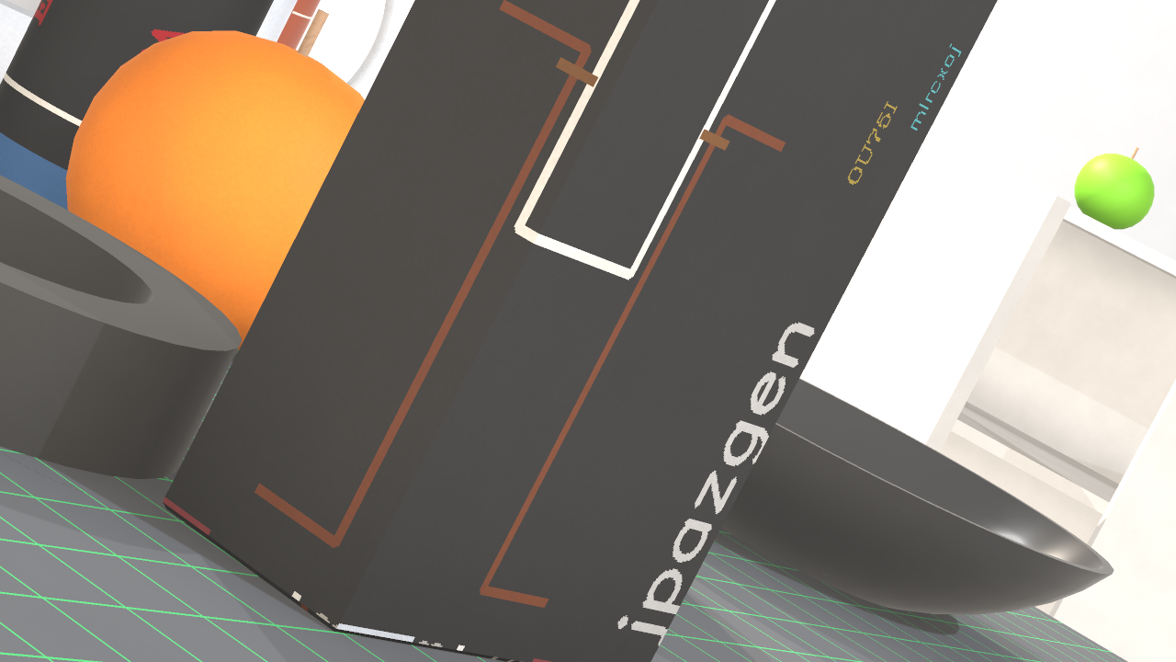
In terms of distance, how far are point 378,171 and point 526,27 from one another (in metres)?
0.03

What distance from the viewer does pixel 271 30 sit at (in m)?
0.92

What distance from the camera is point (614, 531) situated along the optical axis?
507 mm

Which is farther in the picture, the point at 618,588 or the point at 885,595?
the point at 885,595

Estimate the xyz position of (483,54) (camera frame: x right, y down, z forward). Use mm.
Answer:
(-16, -43, 468)

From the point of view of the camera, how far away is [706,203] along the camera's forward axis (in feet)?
1.59

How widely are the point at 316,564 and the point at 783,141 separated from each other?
0.10 metres

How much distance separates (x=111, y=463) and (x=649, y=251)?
9.3 cm

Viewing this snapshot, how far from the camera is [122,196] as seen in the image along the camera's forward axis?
2.025 feet

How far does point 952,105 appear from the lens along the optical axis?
4.59m

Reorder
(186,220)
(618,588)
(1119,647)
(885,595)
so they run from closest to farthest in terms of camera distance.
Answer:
1. (618,588)
2. (186,220)
3. (885,595)
4. (1119,647)

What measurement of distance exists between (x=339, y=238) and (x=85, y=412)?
4.9cm

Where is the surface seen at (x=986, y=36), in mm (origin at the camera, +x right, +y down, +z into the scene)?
(602, -445, 4580)

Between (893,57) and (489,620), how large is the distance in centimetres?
11.5

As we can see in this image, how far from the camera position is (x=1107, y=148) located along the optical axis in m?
4.70

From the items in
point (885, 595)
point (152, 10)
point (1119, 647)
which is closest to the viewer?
point (152, 10)

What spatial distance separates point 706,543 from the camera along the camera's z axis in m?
0.53

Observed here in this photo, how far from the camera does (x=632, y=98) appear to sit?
45.8 centimetres

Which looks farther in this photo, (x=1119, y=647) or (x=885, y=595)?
(x=1119, y=647)

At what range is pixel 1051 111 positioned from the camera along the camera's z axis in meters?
4.65

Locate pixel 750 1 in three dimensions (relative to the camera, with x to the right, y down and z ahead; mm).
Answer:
(25, -51, 469)

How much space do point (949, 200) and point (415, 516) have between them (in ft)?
5.47
